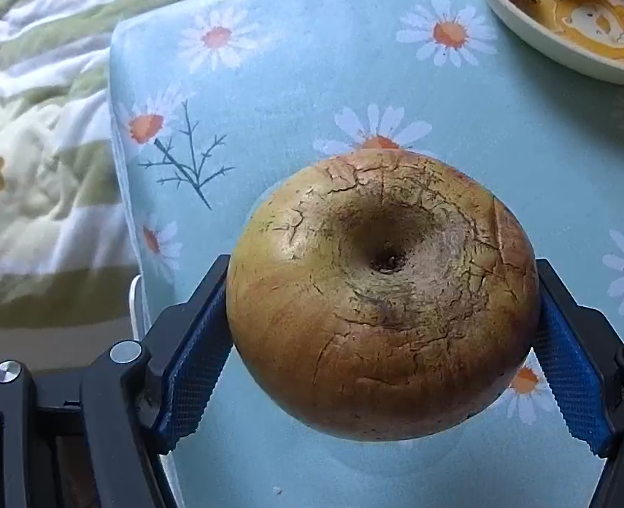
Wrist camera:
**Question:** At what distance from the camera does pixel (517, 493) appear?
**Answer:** About 16.0 centimeters

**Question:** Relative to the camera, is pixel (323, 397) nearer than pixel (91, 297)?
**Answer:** Yep

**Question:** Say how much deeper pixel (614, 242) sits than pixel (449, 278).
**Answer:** About 10.6 centimeters

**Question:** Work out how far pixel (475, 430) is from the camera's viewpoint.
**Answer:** About 17.2 centimeters

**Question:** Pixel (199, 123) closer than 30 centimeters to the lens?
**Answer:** Yep

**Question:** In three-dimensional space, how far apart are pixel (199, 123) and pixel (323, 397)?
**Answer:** About 19.1 centimeters

